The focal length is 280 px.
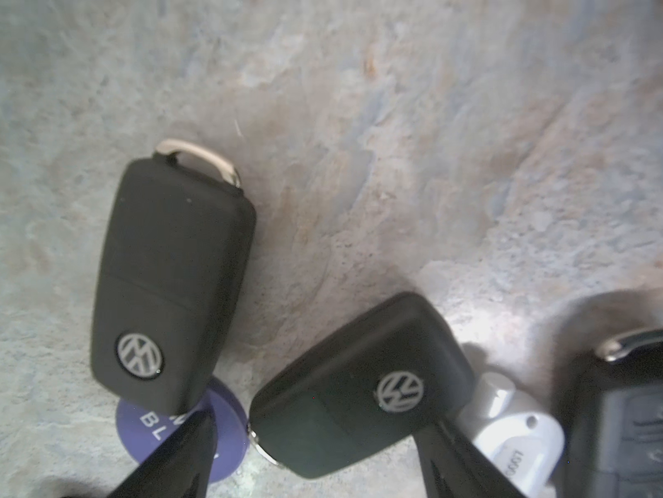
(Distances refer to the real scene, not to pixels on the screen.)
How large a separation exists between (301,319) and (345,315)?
0.043 feet

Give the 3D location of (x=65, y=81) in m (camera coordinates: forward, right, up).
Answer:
(0.066, -0.065, 0.038)

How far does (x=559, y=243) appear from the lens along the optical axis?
76mm

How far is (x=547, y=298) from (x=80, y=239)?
0.437 ft

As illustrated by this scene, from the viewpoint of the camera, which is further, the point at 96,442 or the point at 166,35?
the point at 96,442

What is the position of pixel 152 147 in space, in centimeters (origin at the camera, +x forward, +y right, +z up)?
(7.0, -4.6, 2.4)

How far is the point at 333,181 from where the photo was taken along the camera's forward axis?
72 mm

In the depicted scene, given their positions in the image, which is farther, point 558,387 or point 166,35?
point 558,387

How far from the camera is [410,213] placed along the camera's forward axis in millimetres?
74

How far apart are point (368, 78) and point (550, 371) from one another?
0.10 meters

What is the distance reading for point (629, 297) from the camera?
0.263 feet

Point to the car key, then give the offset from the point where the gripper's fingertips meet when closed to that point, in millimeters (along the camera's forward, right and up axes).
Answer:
[361, 388], offset (-23, 12, 21)

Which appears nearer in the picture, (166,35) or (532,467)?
(166,35)

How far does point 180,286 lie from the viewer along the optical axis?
0.06m

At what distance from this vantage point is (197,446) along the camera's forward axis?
0.08m

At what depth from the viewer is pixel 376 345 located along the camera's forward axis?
0.224 feet

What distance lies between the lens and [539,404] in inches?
3.50

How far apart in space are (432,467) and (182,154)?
4.31 inches
